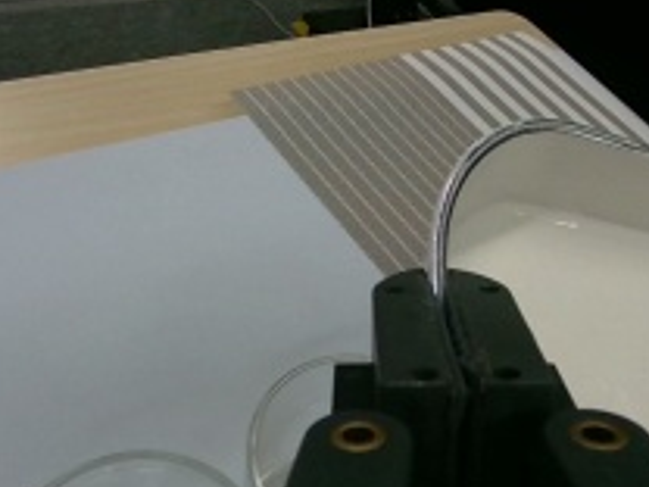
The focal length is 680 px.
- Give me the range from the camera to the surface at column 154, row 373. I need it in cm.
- roughly 31.1 cm
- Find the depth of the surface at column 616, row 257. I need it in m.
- roughly 0.184 m
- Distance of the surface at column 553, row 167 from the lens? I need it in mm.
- roughly 172 mm
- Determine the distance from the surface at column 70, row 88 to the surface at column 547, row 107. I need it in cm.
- roughly 34.8 cm
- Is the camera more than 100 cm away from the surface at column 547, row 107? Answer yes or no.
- no
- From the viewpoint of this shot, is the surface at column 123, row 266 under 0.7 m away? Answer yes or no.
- yes
